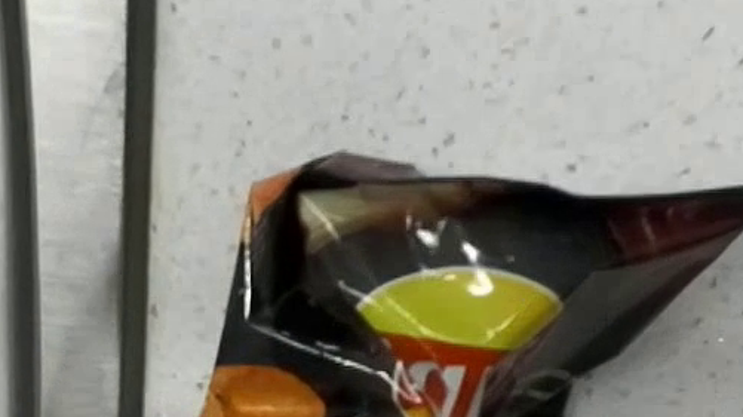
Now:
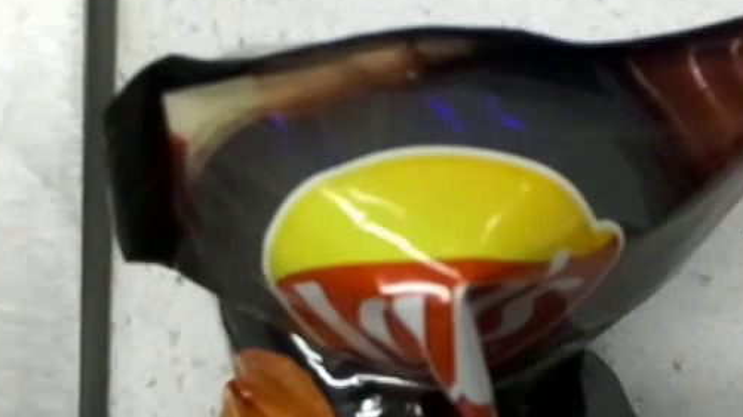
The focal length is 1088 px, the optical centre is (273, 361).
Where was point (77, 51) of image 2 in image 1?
[118, 210]
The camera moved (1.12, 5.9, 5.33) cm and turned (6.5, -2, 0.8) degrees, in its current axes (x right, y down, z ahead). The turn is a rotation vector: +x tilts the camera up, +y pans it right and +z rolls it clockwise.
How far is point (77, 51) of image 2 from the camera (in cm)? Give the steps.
Same point in image 1: (118, 210)
Lens distortion: small
Without the rotation = (118, 210) rotated by (-6.5, 2, -0.8) degrees = (157, 337)
Shift in y = 337 − 51 = 286 px
Pixels from centre = 337 − 361 = -24 px
Depth = (focal length × move down − pixels from centre × move ahead) / shift = (1088 × 5.9 − (-24) × 5.33) / 286 = (6419.2 − (-127.92)) / 286 = 6547.12 / 286 = 22.9 cm
